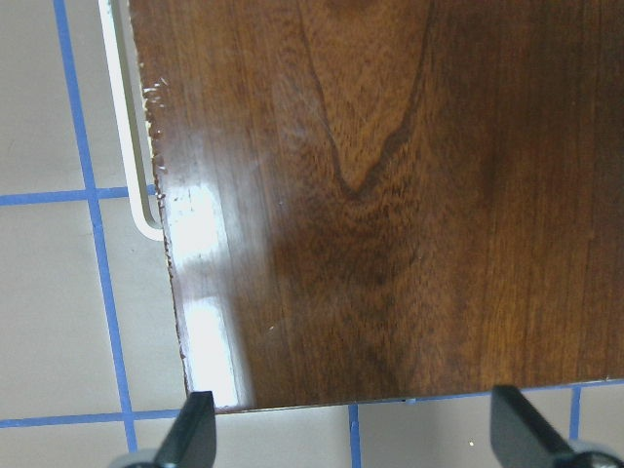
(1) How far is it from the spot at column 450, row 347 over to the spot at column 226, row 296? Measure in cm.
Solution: 12.2 cm.
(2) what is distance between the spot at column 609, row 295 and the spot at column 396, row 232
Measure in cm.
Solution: 11.9 cm.
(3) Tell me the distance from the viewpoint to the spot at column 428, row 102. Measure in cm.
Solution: 21.8 cm.
